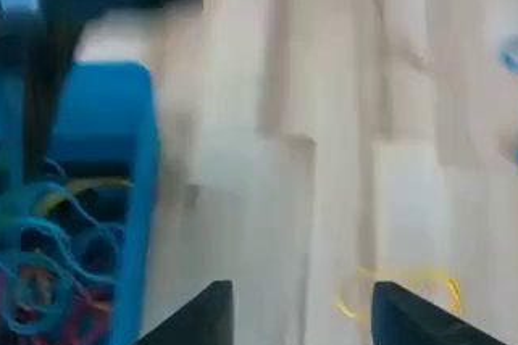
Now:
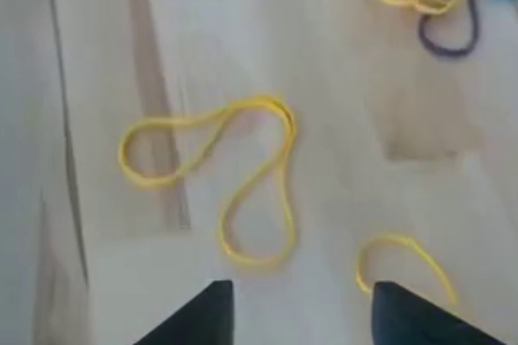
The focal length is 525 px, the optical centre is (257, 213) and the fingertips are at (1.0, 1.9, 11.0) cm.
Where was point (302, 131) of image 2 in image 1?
[464, 305]
